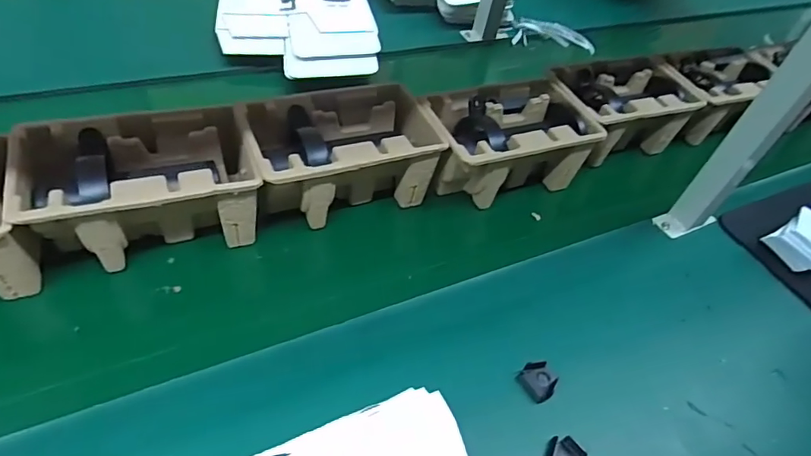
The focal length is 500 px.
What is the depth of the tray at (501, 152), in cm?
69.9
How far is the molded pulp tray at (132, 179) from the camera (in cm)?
54.6
